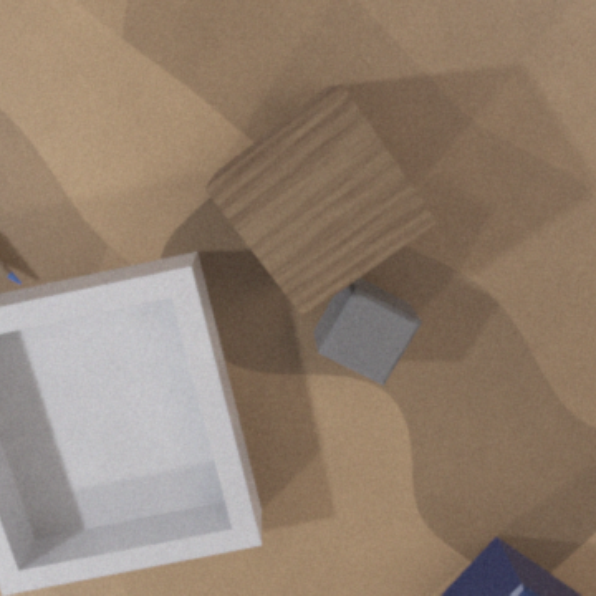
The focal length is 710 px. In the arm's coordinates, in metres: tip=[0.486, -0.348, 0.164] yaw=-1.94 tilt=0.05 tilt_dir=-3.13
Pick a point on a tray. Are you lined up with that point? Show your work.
Tray: pixel (91, 422)
Where the gripper would land: (270, 311)
Gap right in the picture ≈ -0.058 m
Gap up in the picture ≈ -0.036 m
Picture right, in the arm's axes = (cos(yaw), sin(yaw)) = (cos(-1.94), sin(-1.94)) = (-0.361, -0.933)
Picture up, in the arm's axes = (-sin(yaw), cos(yaw)) = (0.933, -0.361)
Move = gap right * picture right + gap up * picture up = -0.058 * (-0.361, -0.933) + (-0.036) * (0.933, -0.361) = (-0.013, 0.067) m
Target = tip + move = (0.486, -0.348) + (-0.013, 0.067) = (0.473, -0.281) m
Distance to move = sqrt((-0.013)^2 + 0.067^2) = 0.068 m
Lined up (within 0.02 m)? 0.068 >= 0.02, so no
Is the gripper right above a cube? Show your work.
Cube: pixel (366, 330)
Where the gripper would land: (270, 311)
Gap right in the picture ≈ 0.027 m
Gap up in the picture ≈ 0.000 m
Picture right, in the arm's axes = (cos(yaw), sin(yaw)) = (cos(-1.94), sin(-1.94)) = (-0.361, -0.933)
Picture up, in the arm's axes = (-sin(yaw), cos(yaw)) = (0.933, -0.361)
Move = gap right * picture right + gap up * picture up = 0.027 * (-0.361, -0.933) + 0.000 * (0.933, -0.361) = (-0.010, -0.025) m
Target = tip + move = (0.486, -0.348) + (-0.010, -0.025) = (0.476, -0.373) m
Distance to move = sqrt((-0.010)^2 + (-0.025)^2) = 0.027 m
Lined up (within 0.02 m)? 0.027 >= 0.02, so no
